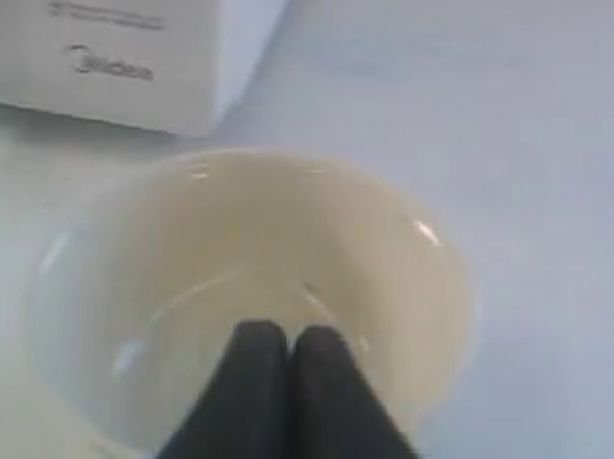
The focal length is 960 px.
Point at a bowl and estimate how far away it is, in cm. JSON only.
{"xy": [236, 240], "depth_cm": 33.9}
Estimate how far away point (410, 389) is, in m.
0.29
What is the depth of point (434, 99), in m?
0.46
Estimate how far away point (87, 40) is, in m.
0.38
